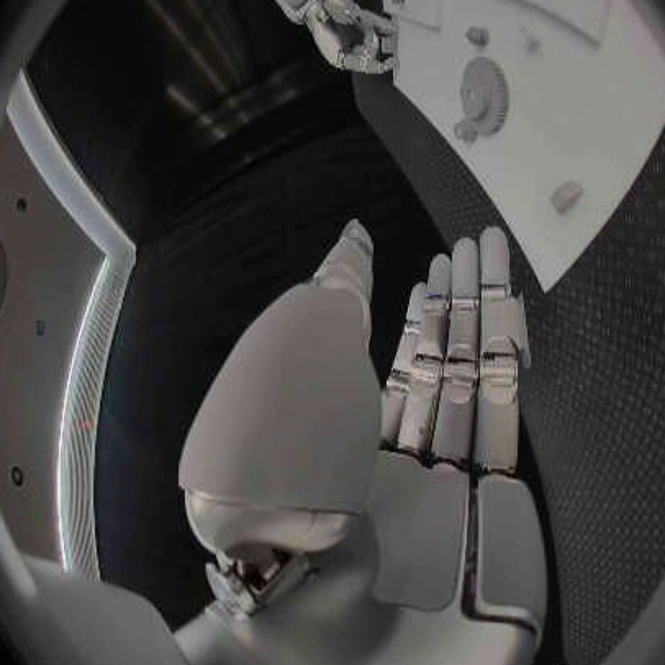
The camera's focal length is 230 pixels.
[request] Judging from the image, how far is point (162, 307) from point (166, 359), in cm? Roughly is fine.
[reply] 36
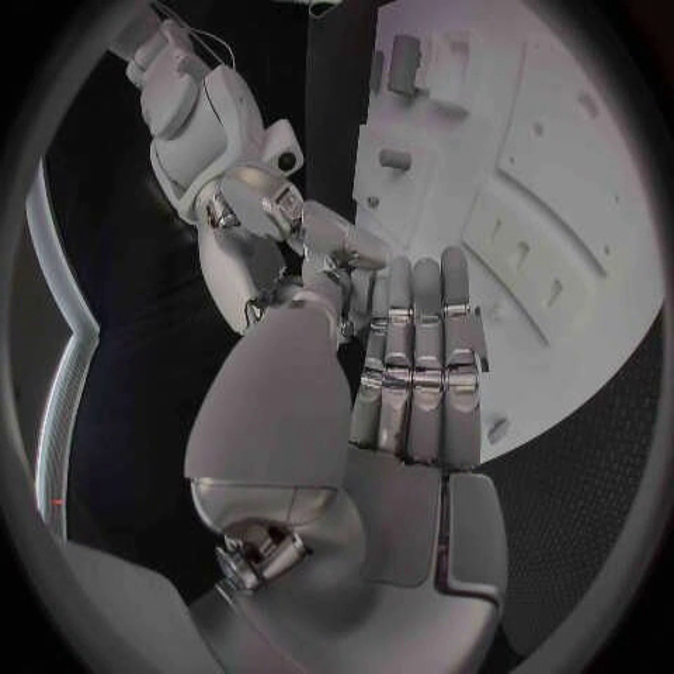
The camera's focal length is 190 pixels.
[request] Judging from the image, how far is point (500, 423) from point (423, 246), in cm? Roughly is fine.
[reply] 19
